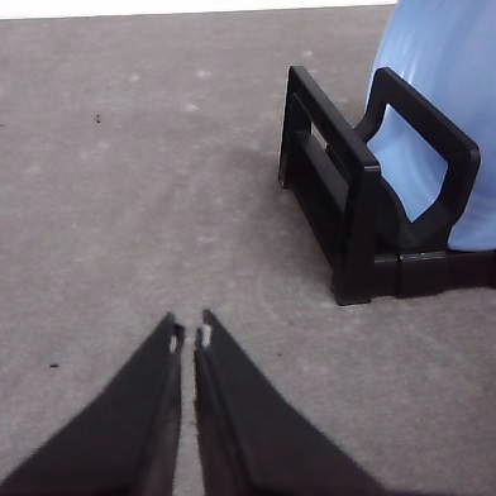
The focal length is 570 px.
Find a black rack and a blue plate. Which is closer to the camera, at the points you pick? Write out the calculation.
Black rack: at (381, 254), depth ≈ 28.5 cm
Blue plate: at (480, 33), depth ≈ 33.4 cm
Compare the depths: 28.5 < 33.4
Answer: black rack
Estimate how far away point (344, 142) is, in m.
0.27
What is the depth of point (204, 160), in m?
0.41
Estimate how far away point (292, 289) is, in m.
0.30
